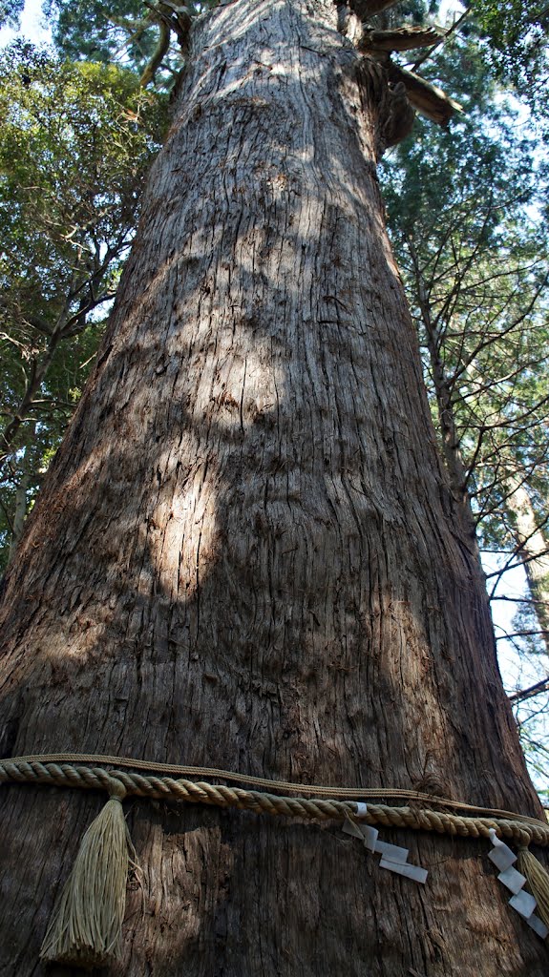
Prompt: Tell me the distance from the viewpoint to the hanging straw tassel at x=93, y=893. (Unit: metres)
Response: about 1.97 m

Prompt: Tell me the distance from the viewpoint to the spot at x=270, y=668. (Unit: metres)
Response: about 2.45 m

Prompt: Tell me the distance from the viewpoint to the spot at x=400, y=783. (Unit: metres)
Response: about 2.31 m

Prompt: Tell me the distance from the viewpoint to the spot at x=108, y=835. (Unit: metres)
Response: about 2.07 m

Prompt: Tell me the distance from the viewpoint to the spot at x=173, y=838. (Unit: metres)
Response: about 2.14 m

